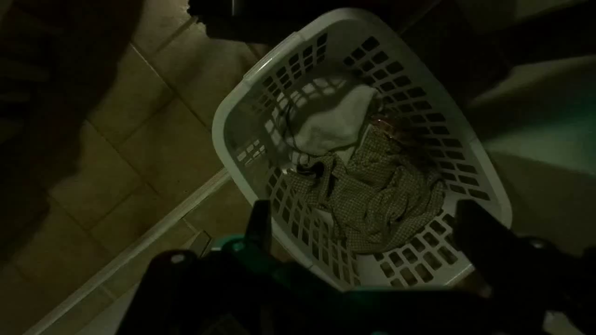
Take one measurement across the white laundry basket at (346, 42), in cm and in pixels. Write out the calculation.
True size: about 61.4 cm
Edge pixels: (273, 49), (452, 284)
Size in pixels = sqrt((452 - 273)^2 + (284 - 49)^2) = 295 px
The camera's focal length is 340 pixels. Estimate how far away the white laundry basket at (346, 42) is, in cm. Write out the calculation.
Distance from the camera = focal length * true size / size in pixels = 340 * 61.4 / 295 = 70.8 cm
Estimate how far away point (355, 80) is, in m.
0.807
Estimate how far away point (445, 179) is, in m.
0.857
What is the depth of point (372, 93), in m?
0.788
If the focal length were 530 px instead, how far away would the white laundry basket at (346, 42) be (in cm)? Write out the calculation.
Distance from the camera = focal length * true size / size in pixels = 530 * 61.4 / 295 = 110.3 cm
